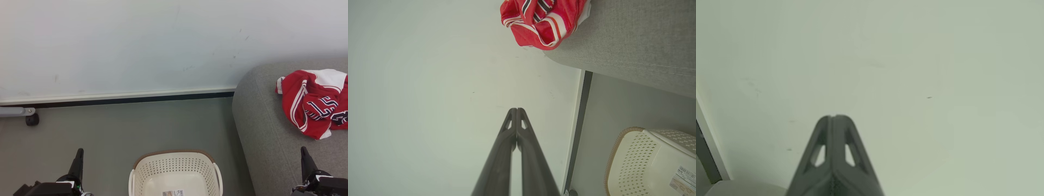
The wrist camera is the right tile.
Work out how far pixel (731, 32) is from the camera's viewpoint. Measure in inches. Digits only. 23
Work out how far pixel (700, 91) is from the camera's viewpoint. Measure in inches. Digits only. 25
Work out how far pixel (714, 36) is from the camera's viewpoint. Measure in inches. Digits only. 23
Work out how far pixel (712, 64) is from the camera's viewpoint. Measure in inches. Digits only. 24
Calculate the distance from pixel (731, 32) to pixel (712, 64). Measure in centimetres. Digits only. 9
